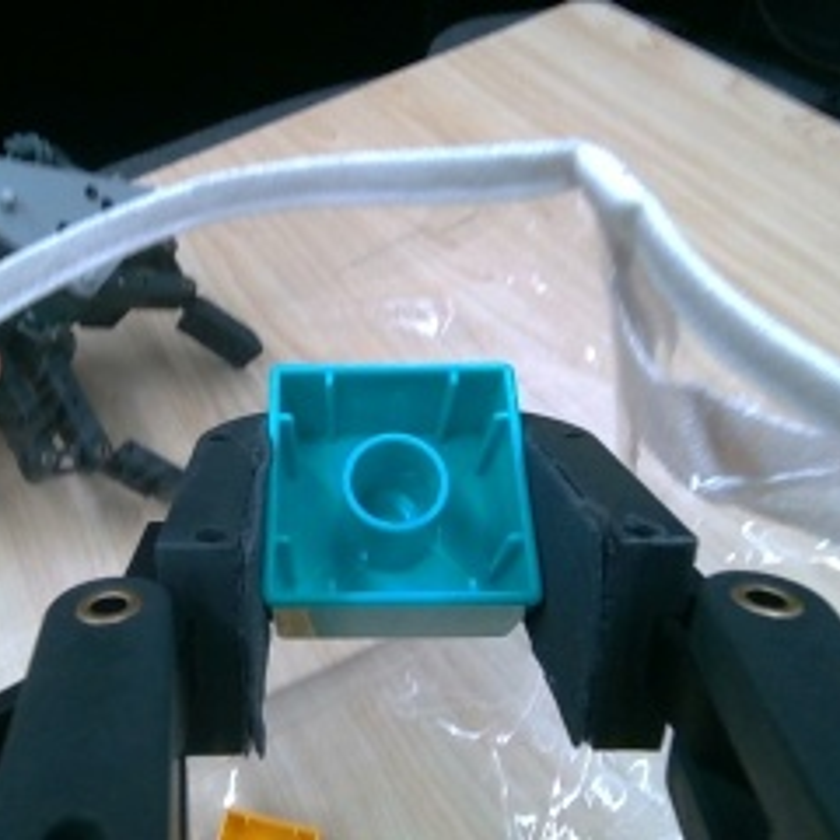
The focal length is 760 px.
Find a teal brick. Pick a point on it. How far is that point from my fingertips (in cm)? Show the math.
Where the fingertips would meet: pixel (384, 465), depth ≈ 11.2 cm
Teal brick: pixel (397, 502), depth ≈ 10.8 cm
Forward = object depth - fingertip depth = 10.8 - 11.2 = -0.4 cm
Right of the fingertips ≈ 0.2 cm
Down from the fingertips ≈ 0.5 cm
Total distance = sqrt(forward^2 + right^2 + down^2) = sqrt((-0.4)^2 + 0.2^2 + 0.5^2) = 0.7 cm
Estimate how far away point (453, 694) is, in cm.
27.8
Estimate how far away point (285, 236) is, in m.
0.439
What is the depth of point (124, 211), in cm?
17.2
